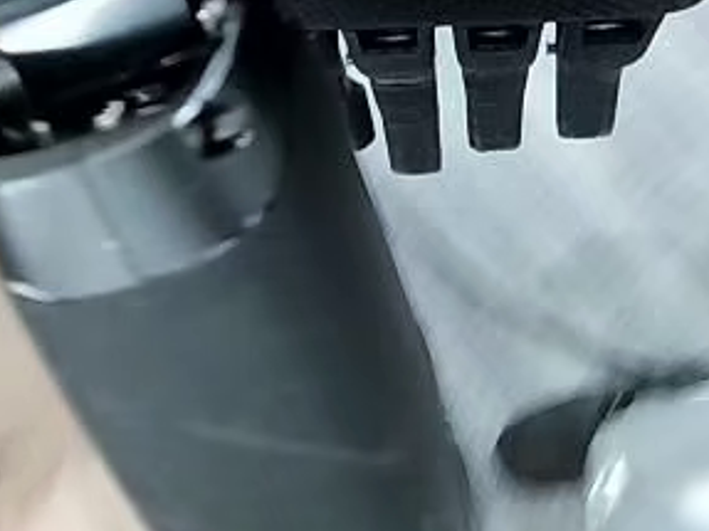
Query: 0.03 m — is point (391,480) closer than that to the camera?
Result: no
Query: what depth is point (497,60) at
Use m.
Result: 0.108
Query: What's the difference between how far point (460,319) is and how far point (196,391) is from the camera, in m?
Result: 0.541
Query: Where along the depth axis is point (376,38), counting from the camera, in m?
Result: 0.093
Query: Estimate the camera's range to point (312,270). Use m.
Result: 0.064
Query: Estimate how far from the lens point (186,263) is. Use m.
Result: 0.058
